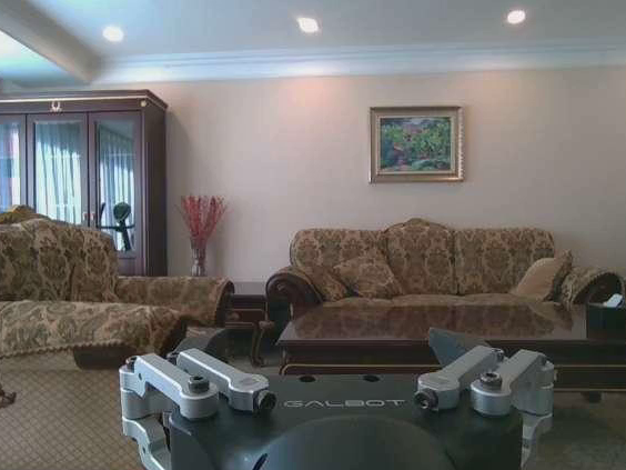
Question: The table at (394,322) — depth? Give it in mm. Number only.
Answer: 2025

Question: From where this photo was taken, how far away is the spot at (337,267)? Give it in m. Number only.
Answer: 3.344

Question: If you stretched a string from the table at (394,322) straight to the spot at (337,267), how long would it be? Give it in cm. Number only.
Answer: 134.1

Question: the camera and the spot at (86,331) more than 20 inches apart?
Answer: Yes.

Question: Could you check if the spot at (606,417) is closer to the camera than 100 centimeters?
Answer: No.

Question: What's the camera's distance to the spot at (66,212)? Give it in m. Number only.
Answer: 3.558

